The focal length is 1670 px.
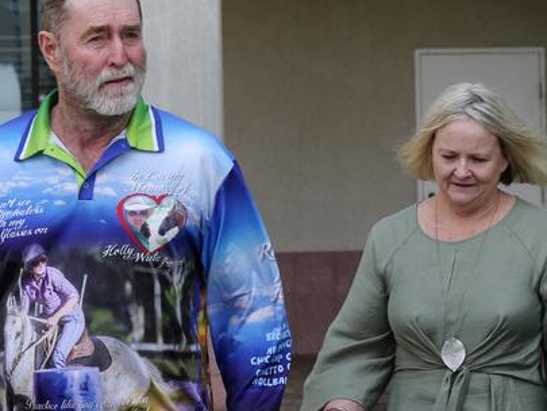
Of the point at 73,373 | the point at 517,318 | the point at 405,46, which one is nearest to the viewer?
the point at 73,373

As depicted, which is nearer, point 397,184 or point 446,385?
point 446,385

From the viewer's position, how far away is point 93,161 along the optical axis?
353 centimetres

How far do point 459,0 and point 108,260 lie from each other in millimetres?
9889

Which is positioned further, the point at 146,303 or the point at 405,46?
the point at 405,46

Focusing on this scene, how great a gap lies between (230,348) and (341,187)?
9479mm

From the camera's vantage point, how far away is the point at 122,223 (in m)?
3.44

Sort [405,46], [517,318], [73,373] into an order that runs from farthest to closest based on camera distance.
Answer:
[405,46] > [517,318] > [73,373]

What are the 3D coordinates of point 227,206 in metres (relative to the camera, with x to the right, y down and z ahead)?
(-0.10, 0.00, 3.56)

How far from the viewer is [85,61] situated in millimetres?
3457

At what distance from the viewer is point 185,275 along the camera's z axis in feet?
11.5

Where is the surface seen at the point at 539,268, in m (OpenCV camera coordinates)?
(0.68, 0.16, 4.30)

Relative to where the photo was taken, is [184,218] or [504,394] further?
[504,394]

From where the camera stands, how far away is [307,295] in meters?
13.0

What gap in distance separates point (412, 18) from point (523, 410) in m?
8.91

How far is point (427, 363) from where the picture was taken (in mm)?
4324

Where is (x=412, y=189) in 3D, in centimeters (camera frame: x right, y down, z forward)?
(109, -12, 1308)

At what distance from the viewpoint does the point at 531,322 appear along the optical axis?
4292 mm

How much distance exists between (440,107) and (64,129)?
47.9 inches

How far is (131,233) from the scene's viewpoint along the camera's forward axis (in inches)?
136

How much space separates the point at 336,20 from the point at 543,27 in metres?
1.63

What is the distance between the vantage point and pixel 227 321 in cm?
356

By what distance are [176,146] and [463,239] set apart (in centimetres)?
114
